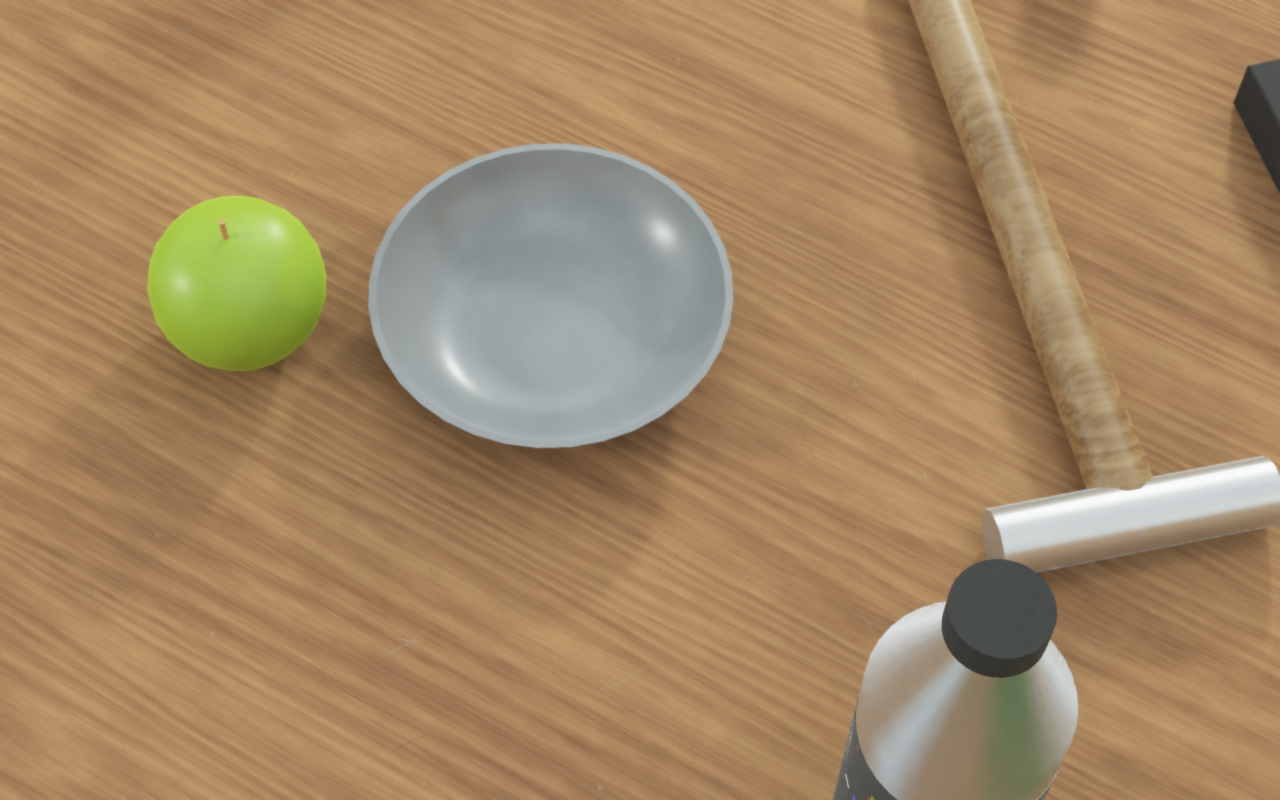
- depth of the bottle @ (965, 697)
- 62.0 centimetres
- Need depth of the bowl @ (550, 295) from the camera.
- 89.4 centimetres
- From this vantage point, how far off is pixel (672, 227)?
- 89.3 centimetres
